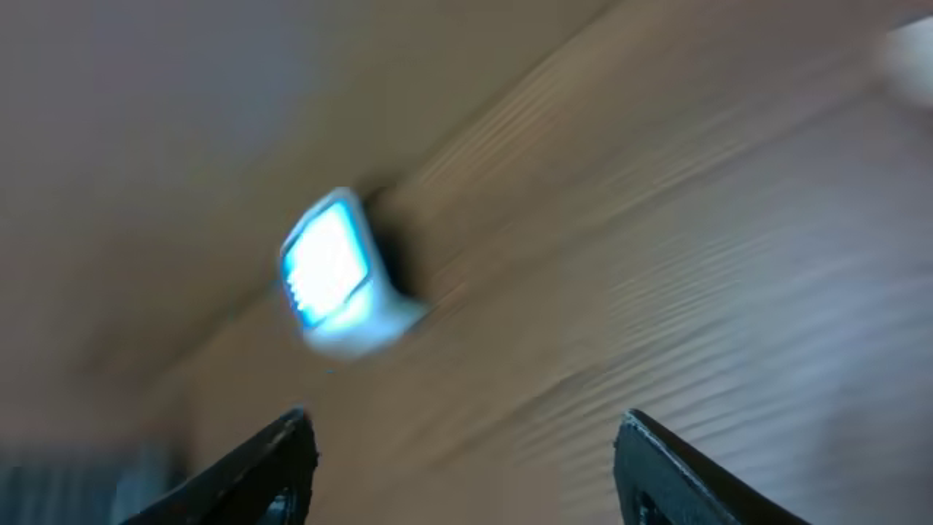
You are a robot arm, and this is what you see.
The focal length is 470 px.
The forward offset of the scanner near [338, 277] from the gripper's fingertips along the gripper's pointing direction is 0.302 m.
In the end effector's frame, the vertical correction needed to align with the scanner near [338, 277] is 0.116 m down.
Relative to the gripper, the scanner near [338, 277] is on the left.
